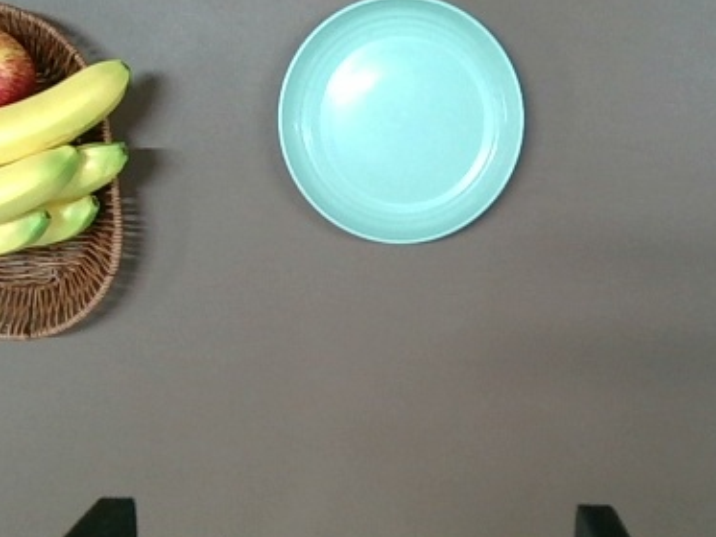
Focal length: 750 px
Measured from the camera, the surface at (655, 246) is 24.6 inches away.
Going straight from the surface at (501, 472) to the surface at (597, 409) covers 4.1 inches.
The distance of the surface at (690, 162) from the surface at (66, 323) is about 21.5 inches.
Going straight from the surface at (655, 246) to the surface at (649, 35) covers 6.9 inches.
